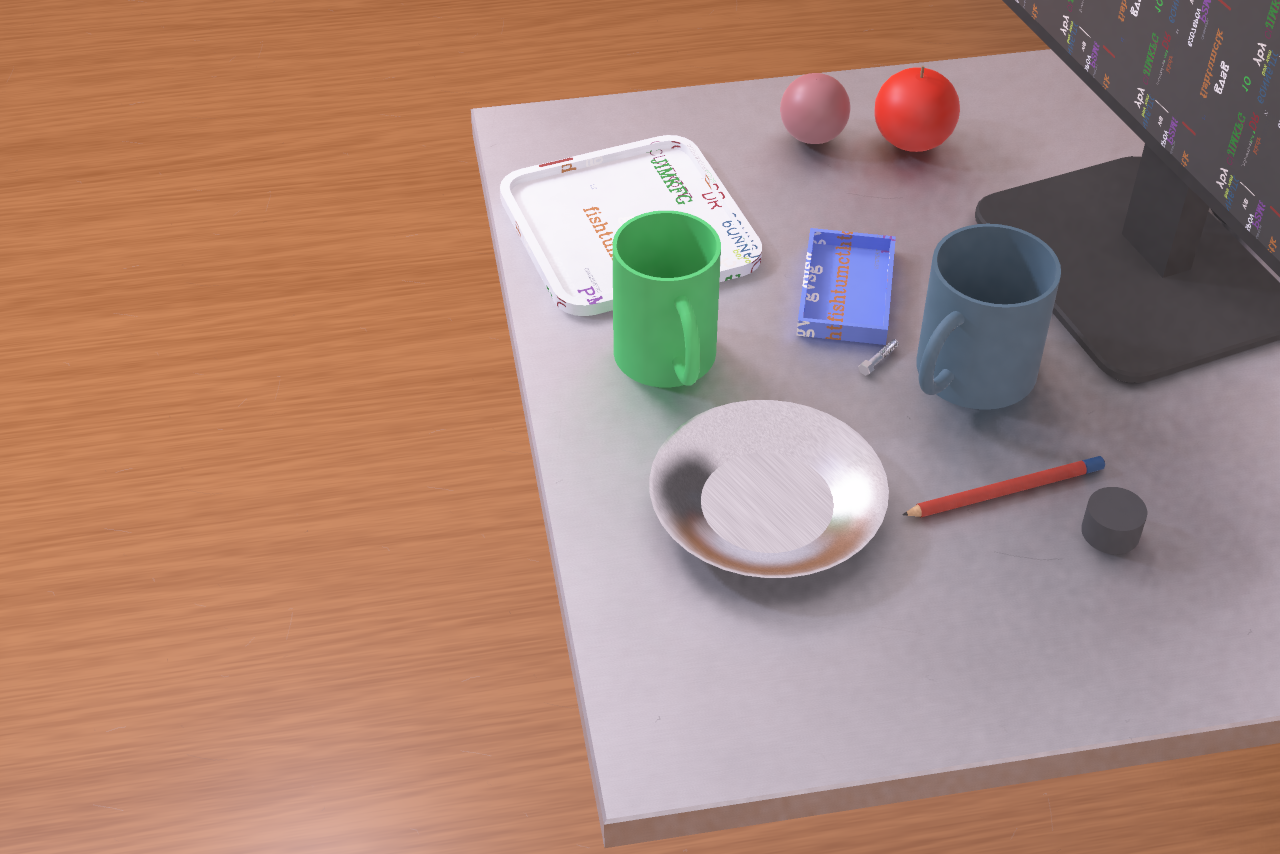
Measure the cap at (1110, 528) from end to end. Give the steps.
Physical size ≈ 4.3 cm
Edges: (1103, 551), (1124, 489)
Apparent size = √((1124 - 1103)² + (551 - 489)²) = 65 px
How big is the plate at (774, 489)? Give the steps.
Physical size ≈ 15.6 cm
Edges: (650, 489), (888, 489)
Apparent size = 888 - 650 = 238 px
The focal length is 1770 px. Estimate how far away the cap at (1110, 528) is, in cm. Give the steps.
Distance = focal length · physical size / apparent size = 1770 · 4.3 / 65 = 117.1 cm
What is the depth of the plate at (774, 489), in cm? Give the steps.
Distance = focal length · physical size / apparent size = 1770 · 15.6 / 238 = 116.0 cm
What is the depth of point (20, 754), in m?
1.903
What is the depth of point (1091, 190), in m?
1.388
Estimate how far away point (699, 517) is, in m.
1.157
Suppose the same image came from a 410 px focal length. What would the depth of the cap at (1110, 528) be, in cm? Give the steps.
Distance = focal length · physical size / apparent size = 410 · 4.3 / 65 = 27.1 cm
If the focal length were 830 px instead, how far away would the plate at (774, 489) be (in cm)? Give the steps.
Distance = focal length · physical size / apparent size = 830 · 15.6 / 238 = 54.4 cm
